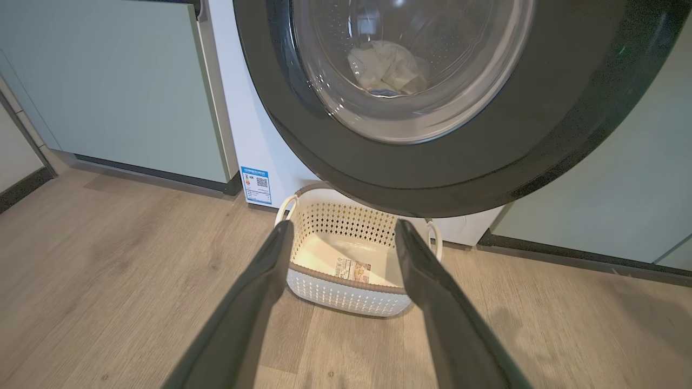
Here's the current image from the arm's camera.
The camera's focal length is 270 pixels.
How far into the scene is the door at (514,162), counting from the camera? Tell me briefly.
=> Maybe 0.261 meters.
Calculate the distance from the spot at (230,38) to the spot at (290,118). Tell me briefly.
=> Straight line: 0.159 meters.
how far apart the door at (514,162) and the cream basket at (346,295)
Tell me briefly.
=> They're about 0.315 meters apart.
